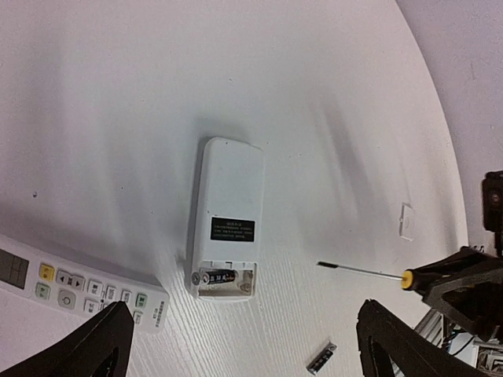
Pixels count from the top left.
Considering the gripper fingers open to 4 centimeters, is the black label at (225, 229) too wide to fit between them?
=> No.
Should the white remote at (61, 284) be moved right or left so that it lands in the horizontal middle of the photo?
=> Right.
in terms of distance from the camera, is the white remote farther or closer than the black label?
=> Closer.
